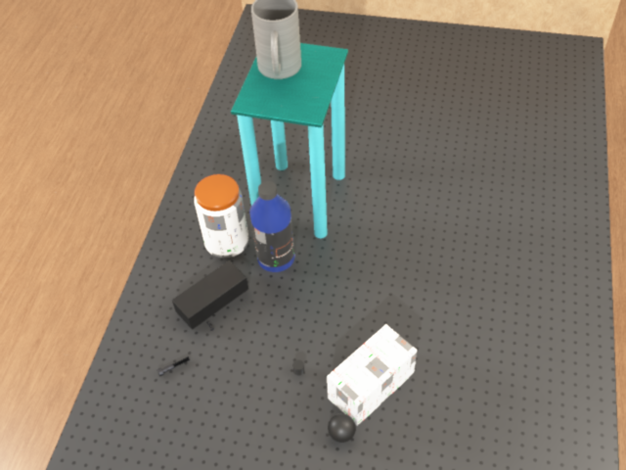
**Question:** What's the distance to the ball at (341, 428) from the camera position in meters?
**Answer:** 1.13

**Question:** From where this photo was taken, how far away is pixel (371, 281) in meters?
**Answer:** 1.34

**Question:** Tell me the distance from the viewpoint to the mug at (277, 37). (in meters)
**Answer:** 1.15

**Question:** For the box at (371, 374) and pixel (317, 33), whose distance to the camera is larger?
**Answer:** pixel (317, 33)

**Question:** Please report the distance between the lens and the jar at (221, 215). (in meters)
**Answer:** 1.29

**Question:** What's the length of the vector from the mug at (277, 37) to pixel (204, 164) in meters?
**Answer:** 0.44

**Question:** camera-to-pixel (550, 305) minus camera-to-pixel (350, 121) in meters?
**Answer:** -0.29

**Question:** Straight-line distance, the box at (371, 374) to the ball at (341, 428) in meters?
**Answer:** 0.09

